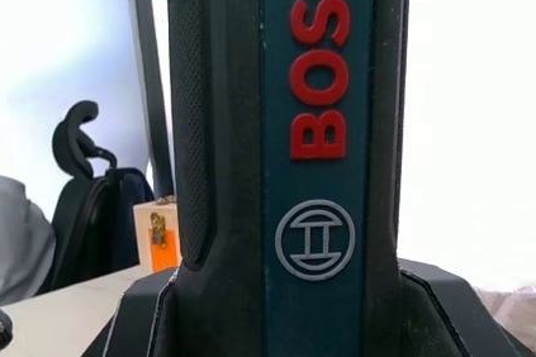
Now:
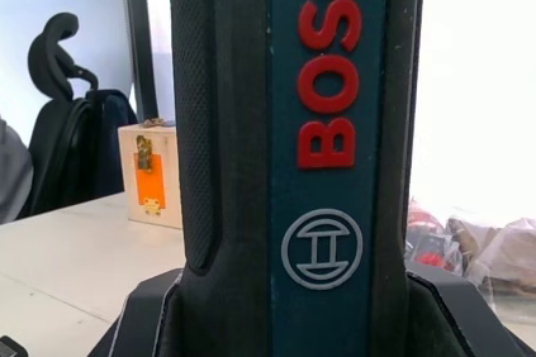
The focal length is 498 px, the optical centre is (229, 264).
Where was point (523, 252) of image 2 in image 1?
[534, 319]
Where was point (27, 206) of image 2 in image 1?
[48, 281]
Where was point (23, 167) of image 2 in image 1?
[45, 242]
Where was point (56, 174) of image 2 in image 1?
[76, 249]
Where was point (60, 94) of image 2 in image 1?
[81, 173]
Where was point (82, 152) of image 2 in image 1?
[101, 228]
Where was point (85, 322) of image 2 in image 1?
out of view
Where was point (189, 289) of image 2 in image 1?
on the gripper
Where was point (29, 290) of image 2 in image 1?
out of view
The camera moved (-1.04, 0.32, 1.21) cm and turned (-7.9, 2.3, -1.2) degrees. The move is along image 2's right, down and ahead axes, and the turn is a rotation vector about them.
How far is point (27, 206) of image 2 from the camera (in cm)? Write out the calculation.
Match in image 1: (48, 281)
Lens distortion: small
Corrected for the turn = (48, 281) rotated by (7.9, -2.3, 1.2) degrees = (24, 208)
Parallax in x = 24 - 27 = -3 px, too small to triangulate
Depth ≈ 106.7 cm
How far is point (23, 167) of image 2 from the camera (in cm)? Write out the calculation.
Match in image 1: (45, 242)
Lens distortion: small
Corrected for the turn = (45, 242) rotated by (7.9, -2.3, 1.2) degrees = (20, 167)
Parallax in x = 20 - 23 = -3 px, too small to triangulate
Depth ≈ 106.4 cm
